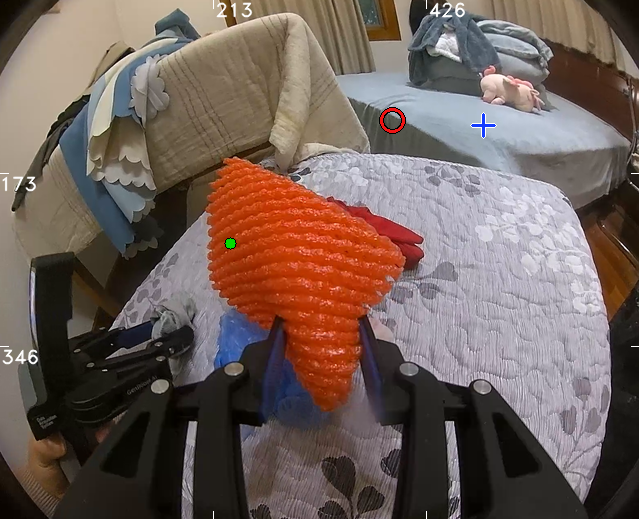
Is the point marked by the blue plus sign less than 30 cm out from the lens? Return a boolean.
false
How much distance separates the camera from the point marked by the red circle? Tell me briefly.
It's roughly 77.8 cm from the lens.
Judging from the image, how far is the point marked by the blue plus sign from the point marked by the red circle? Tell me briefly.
I'd say 35.1 cm.
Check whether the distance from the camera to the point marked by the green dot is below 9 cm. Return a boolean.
false
